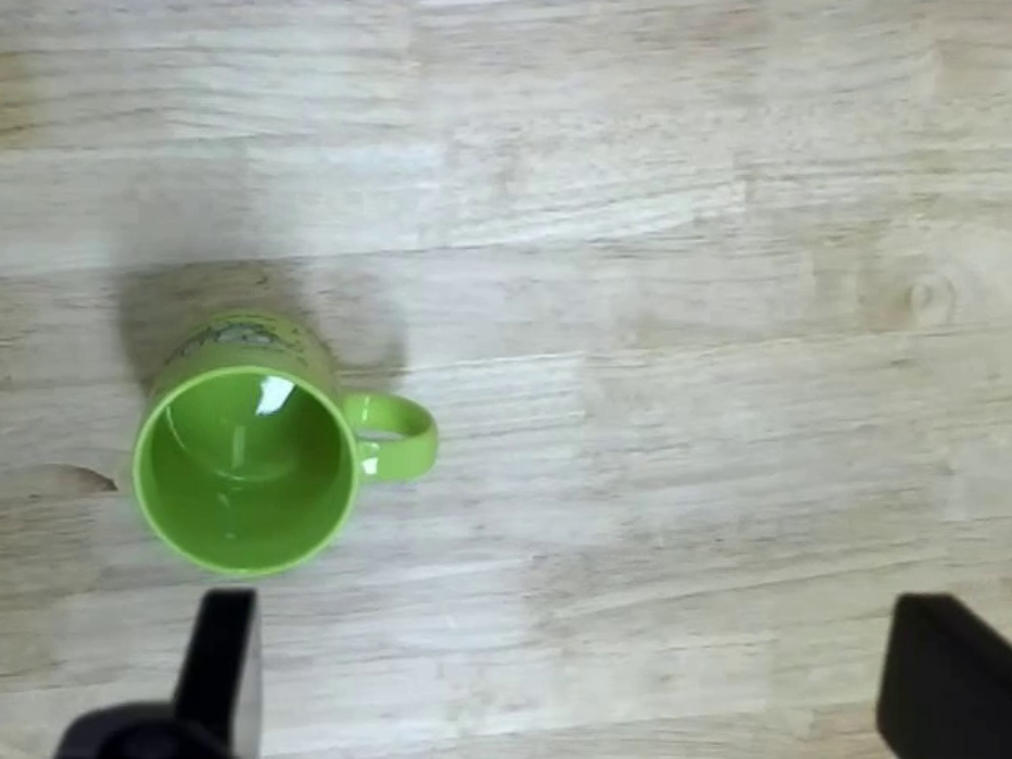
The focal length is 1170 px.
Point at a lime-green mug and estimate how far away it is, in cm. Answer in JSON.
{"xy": [259, 443], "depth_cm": 52.8}
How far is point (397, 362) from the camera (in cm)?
52.6
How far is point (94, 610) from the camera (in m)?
0.56
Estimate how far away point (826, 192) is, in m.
0.51
